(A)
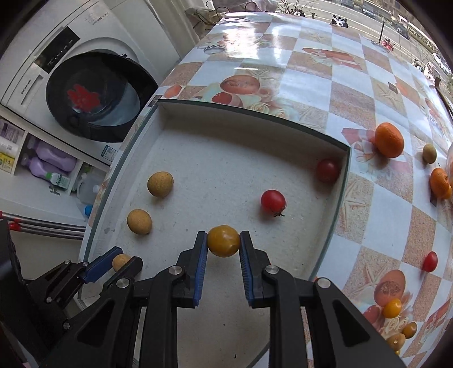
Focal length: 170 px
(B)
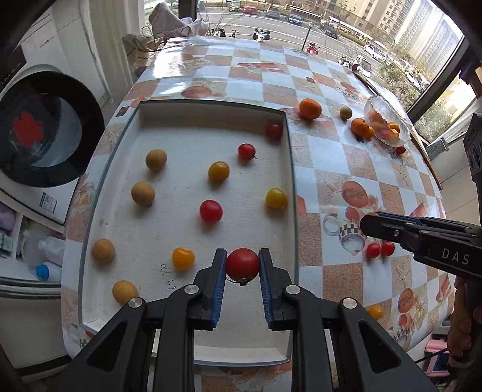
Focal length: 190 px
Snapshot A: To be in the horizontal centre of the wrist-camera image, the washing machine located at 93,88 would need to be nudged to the right.
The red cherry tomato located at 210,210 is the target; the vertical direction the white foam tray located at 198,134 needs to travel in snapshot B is down.
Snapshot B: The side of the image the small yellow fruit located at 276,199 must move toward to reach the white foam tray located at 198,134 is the left.
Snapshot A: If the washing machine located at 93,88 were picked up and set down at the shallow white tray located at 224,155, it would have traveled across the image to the right.
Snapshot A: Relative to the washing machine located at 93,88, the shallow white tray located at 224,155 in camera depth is closer.
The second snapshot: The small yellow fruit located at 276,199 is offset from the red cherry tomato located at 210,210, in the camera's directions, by 3 inches right, 0 inches up and 1 inch forward.
